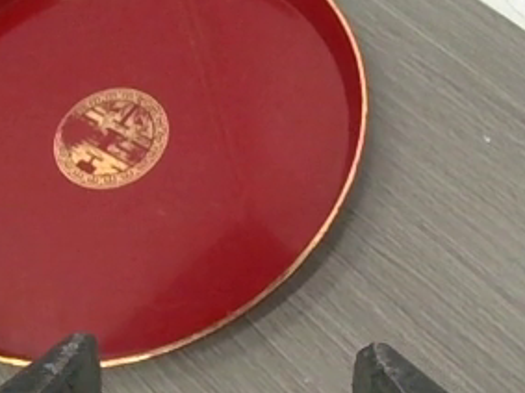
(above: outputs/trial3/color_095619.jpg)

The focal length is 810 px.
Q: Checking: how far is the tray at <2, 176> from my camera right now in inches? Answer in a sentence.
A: The camera is separated from the tray at <2, 176> by 18.8 in.
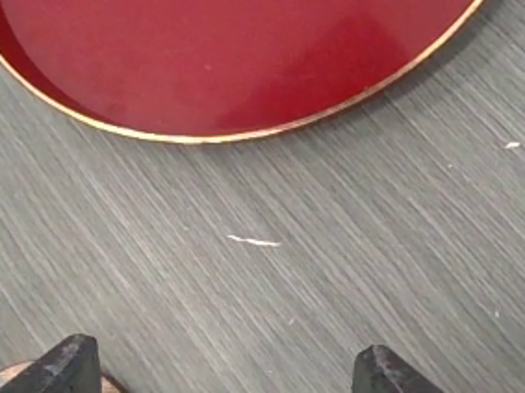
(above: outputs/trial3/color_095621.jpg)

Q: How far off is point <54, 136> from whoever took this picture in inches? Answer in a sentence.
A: The image puts point <54, 136> at a depth of 16.3 in.
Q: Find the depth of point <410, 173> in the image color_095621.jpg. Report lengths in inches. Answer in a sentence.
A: The z-distance from the camera to point <410, 173> in the image color_095621.jpg is 14.5 in.
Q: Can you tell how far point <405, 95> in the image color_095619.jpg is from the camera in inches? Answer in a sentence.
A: Point <405, 95> in the image color_095619.jpg has a depth from the camera of 18.7 in.
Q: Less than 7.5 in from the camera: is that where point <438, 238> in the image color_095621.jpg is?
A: no
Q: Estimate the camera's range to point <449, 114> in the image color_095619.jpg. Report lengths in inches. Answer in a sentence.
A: The camera's distance to point <449, 114> in the image color_095619.jpg comes out to 18.2 in.
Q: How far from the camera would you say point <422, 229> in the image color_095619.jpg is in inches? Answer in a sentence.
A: Point <422, 229> in the image color_095619.jpg lies at roughly 16.9 in from the camera.
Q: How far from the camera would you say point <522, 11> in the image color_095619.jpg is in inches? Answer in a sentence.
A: The range from the camera to point <522, 11> in the image color_095619.jpg is 19.4 in.
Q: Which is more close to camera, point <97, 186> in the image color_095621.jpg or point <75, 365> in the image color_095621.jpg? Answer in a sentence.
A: Of point <97, 186> in the image color_095621.jpg and point <75, 365> in the image color_095621.jpg, nearest the camera position is point <75, 365> in the image color_095621.jpg.
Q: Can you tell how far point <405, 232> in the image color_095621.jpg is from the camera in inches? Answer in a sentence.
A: The scene depth at point <405, 232> in the image color_095621.jpg is 14.2 in.
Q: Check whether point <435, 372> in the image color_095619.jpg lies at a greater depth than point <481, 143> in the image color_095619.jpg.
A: no
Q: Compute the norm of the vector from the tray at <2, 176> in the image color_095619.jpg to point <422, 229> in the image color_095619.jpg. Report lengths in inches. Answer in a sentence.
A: Going straight from the tray at <2, 176> in the image color_095619.jpg to point <422, 229> in the image color_095619.jpg covers 9.7 in.
